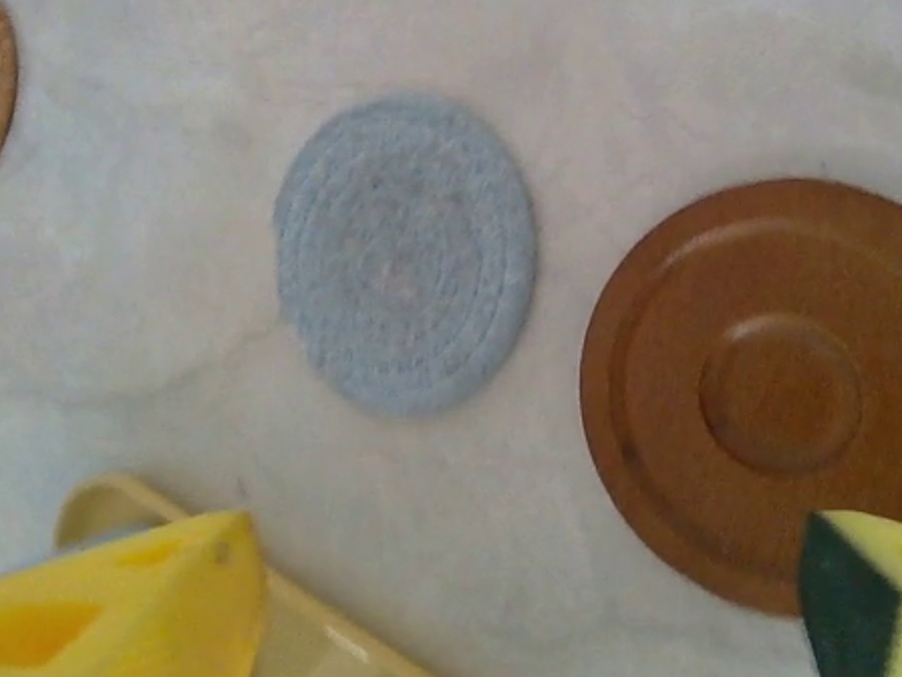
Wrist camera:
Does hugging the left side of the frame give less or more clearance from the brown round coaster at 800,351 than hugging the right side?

More.

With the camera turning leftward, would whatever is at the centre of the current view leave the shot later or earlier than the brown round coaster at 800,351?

Later.

